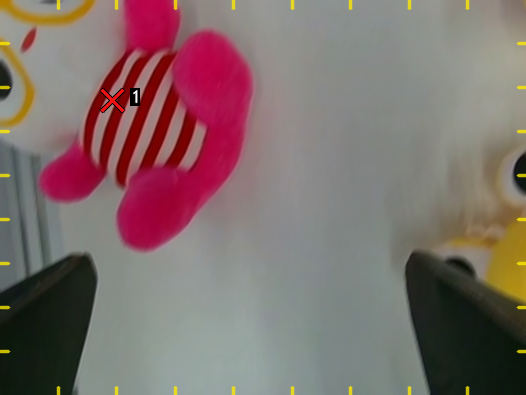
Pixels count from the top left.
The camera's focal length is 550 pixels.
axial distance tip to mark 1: 13.6 cm
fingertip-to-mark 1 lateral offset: left by 7.0 cm
